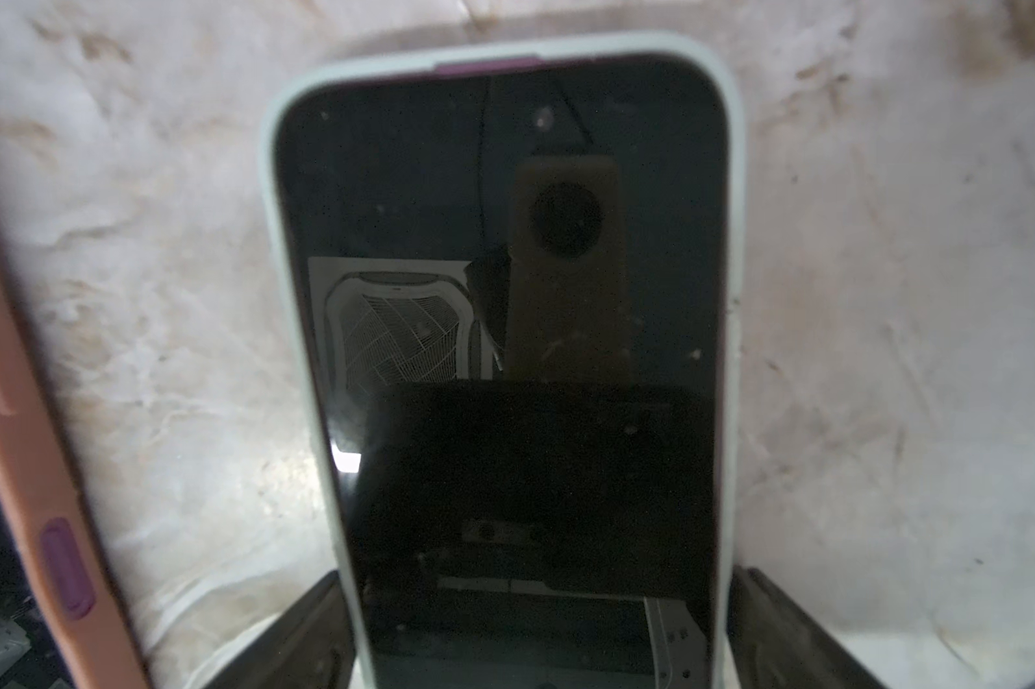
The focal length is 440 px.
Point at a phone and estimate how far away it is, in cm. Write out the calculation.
Pixel: (514, 419)
Opposite edges: (302, 383), (736, 383)
Span in pixels = 736 − 302 = 434 px
Physical span ≈ 8.2 cm
Distance = focal length × physical span / span in pixels = 440 × 8.2 / 434 = 8.3 cm
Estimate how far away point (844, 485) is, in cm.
8.9
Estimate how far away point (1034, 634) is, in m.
0.10
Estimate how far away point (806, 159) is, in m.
0.07
